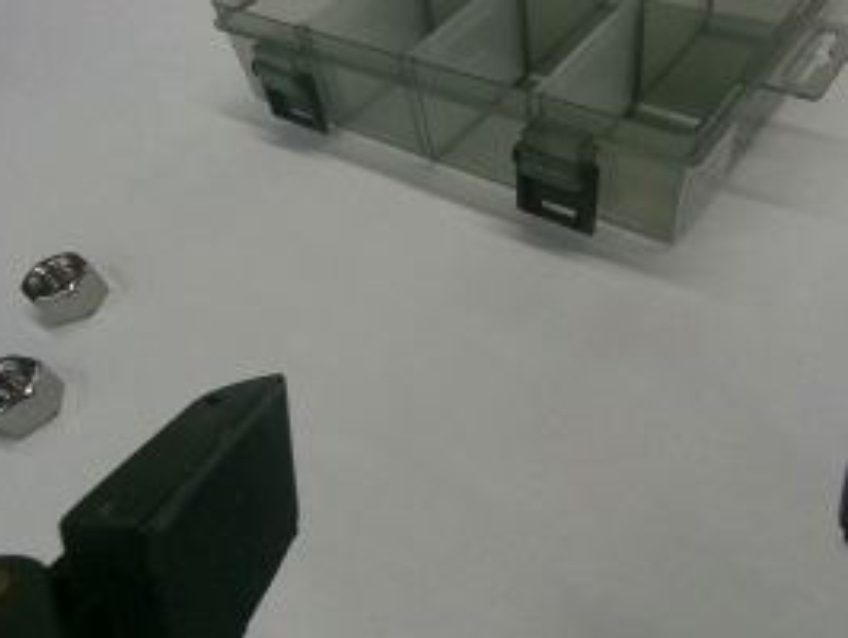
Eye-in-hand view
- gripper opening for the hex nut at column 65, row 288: 2.1 centimetres
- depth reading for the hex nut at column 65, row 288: 21.8 centimetres
